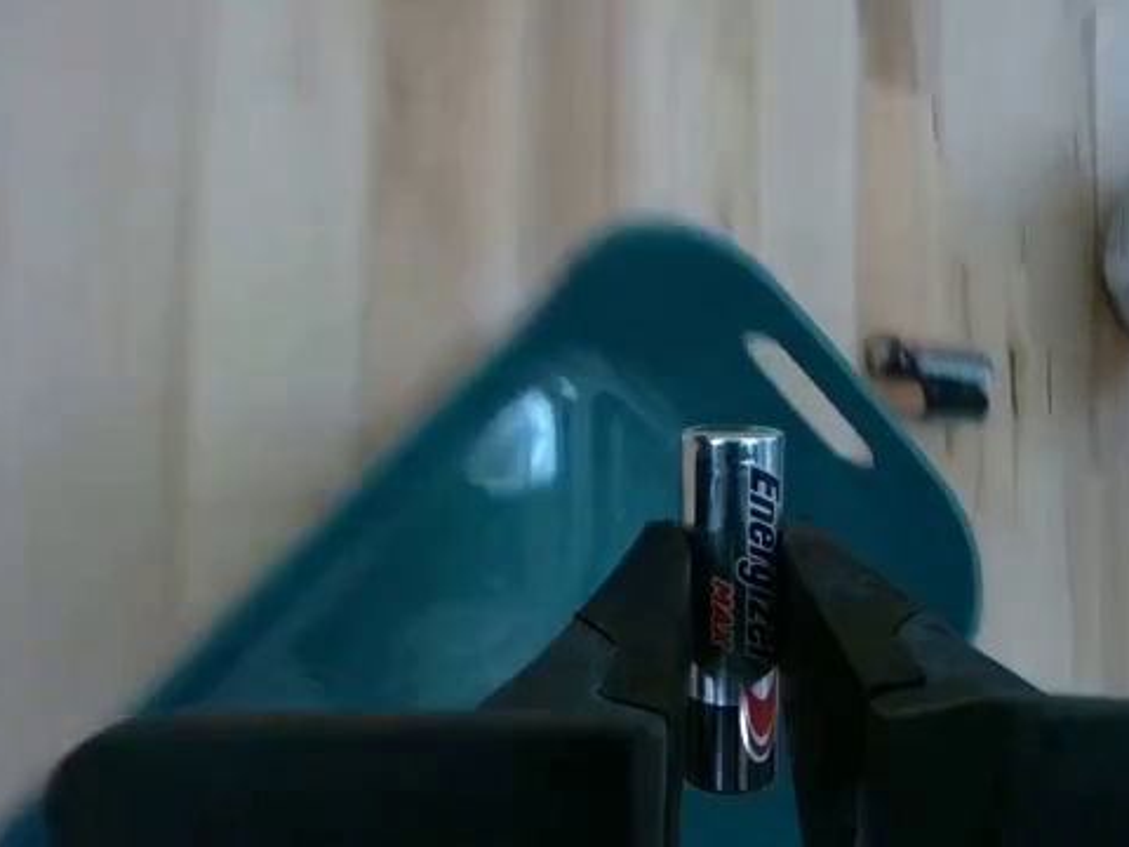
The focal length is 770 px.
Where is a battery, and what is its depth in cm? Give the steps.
Location: (732, 455)
Edges: (732, 427), (732, 791)
Size in pixels = 791 - 427 = 364 px
True size: about 4.8 cm
Depth = focal length * true size / size in pixels = 770 * 4.8 / 364 = 10.2 cm
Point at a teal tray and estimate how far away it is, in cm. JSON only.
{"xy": [429, 589], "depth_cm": 22.4}
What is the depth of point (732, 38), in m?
0.272
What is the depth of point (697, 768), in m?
0.101
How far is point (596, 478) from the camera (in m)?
0.242
